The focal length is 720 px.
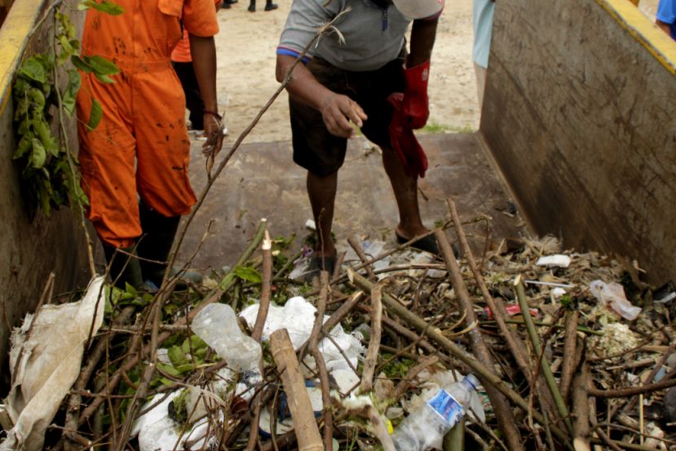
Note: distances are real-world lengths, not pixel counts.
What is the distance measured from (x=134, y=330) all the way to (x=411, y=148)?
1.95 metres

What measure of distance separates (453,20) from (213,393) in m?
9.79

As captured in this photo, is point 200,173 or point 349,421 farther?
point 200,173

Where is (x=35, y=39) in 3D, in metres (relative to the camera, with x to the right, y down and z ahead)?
(-1.55, -0.96, 3.64)

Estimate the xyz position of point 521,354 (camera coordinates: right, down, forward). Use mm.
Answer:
(675, 475, 2700)

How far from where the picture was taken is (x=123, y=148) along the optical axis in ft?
11.9

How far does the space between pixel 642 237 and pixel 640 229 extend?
4cm

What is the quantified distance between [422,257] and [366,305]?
1.26m

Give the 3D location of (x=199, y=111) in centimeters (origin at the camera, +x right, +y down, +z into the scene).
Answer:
(-122, -100, 628)

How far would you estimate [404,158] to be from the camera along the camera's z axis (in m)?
4.09

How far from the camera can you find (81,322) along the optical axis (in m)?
2.70

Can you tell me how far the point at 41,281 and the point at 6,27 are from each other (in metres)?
1.28

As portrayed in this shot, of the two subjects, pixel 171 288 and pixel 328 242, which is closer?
pixel 171 288

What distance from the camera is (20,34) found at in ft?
11.3

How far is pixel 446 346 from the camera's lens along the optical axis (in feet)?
8.29

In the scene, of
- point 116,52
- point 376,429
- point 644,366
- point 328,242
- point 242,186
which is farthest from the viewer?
point 242,186

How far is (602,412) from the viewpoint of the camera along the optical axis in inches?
104

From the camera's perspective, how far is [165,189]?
12.9 ft

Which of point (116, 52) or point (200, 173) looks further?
point (200, 173)

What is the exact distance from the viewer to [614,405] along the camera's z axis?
104 inches

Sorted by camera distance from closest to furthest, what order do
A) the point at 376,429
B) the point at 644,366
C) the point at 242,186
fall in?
the point at 376,429
the point at 644,366
the point at 242,186

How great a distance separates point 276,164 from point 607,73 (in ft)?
8.16

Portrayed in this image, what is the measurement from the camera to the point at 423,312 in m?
3.12
